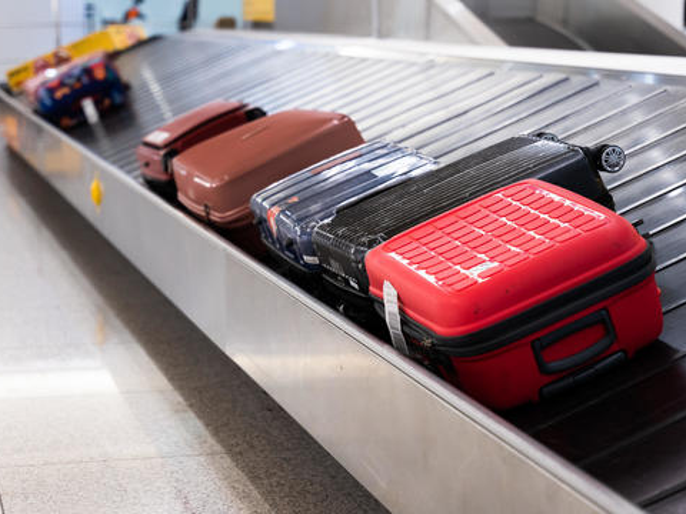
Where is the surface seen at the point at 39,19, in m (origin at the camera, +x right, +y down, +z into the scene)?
(-4.59, -3.59, 16.46)

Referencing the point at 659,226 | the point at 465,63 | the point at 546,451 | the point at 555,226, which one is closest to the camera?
the point at 546,451

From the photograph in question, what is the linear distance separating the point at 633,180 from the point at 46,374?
2.06m

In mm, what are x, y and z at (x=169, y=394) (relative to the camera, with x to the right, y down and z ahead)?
(-565, 449, 3534)

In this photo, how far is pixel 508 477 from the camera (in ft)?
5.23

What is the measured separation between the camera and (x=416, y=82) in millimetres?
4818

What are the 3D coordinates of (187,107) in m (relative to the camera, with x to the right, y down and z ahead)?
(-0.94, -0.91, 6.59)

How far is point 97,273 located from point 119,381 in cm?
174

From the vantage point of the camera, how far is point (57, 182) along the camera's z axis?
21.2ft

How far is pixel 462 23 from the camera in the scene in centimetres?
632

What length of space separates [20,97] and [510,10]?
4.65m

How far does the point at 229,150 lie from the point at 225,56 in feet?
13.4

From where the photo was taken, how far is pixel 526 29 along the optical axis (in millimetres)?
6694

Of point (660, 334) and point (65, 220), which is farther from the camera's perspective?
point (65, 220)

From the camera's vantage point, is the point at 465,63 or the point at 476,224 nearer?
the point at 476,224

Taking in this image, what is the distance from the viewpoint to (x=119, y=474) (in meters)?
2.85

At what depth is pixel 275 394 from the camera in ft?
8.99

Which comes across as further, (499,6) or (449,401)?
(499,6)

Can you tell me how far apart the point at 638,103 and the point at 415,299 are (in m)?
1.58

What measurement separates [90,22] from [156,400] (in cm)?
1186

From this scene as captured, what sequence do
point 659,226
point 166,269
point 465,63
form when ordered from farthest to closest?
point 465,63, point 166,269, point 659,226

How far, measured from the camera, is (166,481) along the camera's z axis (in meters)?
2.82

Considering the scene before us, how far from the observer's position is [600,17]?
7153 mm
